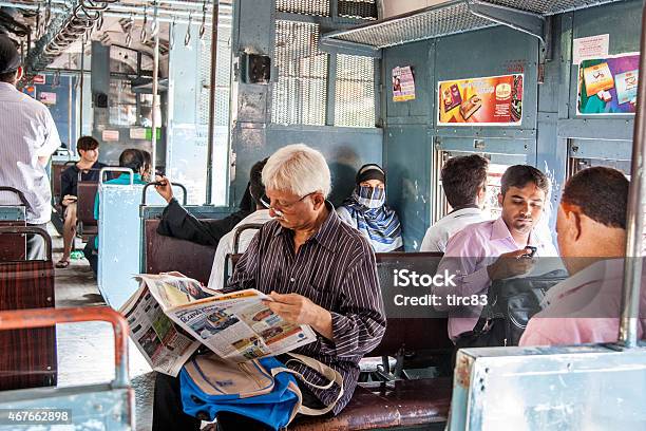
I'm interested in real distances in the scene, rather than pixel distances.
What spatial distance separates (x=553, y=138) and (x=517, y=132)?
12.3 inches

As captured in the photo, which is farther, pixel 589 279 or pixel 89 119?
pixel 89 119

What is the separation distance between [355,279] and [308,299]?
186mm

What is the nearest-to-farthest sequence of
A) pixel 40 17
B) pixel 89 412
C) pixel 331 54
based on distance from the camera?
pixel 89 412, pixel 331 54, pixel 40 17

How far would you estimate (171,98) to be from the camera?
9.34m

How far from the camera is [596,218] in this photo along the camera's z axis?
1888 mm

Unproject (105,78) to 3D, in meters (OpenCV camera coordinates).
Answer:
(-3.90, -2.45, 14.16)

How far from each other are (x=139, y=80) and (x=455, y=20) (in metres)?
12.0

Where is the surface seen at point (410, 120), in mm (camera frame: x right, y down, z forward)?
(620, -673, 5629)

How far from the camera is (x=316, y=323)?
2434 mm

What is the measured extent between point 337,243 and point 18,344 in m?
1.06

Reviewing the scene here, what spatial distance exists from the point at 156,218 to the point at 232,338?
2.44m

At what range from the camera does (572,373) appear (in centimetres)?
159

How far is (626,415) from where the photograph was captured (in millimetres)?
1640

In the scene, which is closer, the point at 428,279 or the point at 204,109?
the point at 428,279

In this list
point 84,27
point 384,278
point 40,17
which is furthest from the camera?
point 40,17

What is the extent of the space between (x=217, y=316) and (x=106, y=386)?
0.96 metres

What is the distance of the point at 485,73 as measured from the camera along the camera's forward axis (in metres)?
4.76

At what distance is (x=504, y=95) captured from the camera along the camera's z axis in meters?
4.57

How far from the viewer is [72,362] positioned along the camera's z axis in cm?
532

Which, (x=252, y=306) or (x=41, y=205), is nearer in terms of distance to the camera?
(x=252, y=306)

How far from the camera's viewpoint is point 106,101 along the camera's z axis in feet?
46.4

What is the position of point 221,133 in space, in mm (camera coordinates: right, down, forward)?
(-1207, -969, 9367)
